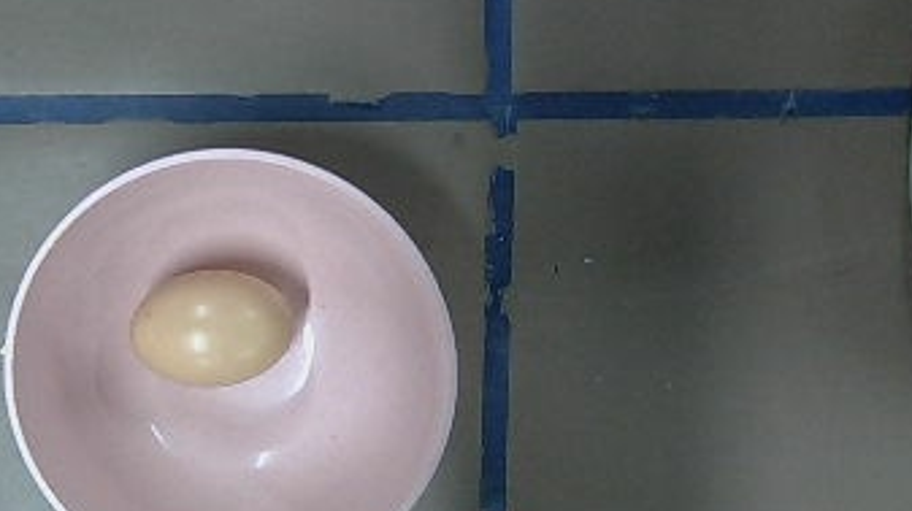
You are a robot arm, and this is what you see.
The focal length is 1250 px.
Please report the distance between the lens and the egg. Use mm.
440 millimeters
For a two-finger grasp, how wide is the egg? Use mm.
57 millimeters
I'd like the distance from the camera to the pink bowl. Use mm.
471 millimeters
